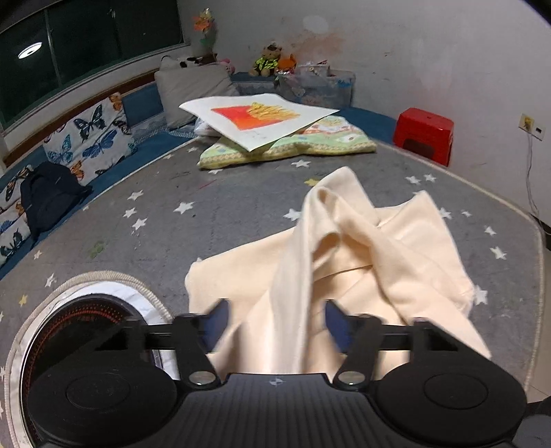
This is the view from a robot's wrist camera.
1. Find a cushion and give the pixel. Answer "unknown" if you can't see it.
x=310, y=145
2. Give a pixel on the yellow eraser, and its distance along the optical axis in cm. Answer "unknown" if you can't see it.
unknown
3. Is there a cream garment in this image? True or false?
true
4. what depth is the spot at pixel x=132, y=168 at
about 119.3 cm
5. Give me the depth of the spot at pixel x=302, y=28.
about 126.8 cm
